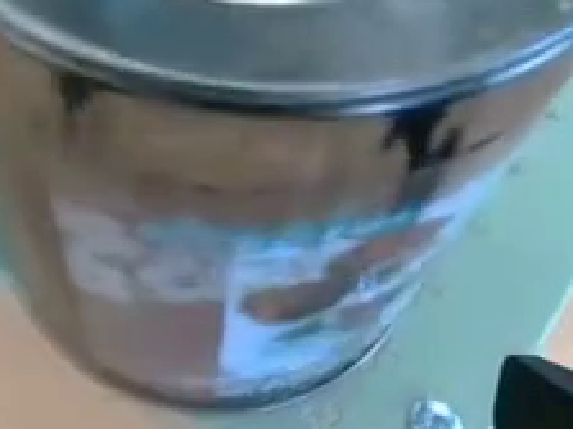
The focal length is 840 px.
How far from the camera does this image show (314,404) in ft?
0.475

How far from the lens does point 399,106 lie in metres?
0.074

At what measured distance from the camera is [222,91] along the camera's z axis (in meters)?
0.072

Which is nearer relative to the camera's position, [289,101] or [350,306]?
[289,101]

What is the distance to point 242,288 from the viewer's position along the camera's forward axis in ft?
0.328

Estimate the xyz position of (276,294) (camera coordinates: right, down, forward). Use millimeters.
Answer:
(-2, 10, 102)

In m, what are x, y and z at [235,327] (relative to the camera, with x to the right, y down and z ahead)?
(-0.007, 0.015, 0.110)

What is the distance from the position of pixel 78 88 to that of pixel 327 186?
2.5 cm

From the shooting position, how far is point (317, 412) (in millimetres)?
144

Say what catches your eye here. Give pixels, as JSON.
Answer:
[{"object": "silver can", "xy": [240, 73]}]

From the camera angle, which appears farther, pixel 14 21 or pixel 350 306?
pixel 350 306

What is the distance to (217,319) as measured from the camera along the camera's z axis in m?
0.107

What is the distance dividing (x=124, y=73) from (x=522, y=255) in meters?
0.111

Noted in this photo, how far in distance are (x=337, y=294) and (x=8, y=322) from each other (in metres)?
0.205

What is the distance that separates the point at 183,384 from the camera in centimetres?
13.0

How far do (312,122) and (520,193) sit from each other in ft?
0.349

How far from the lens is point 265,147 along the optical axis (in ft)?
0.250

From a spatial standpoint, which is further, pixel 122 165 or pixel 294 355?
pixel 294 355
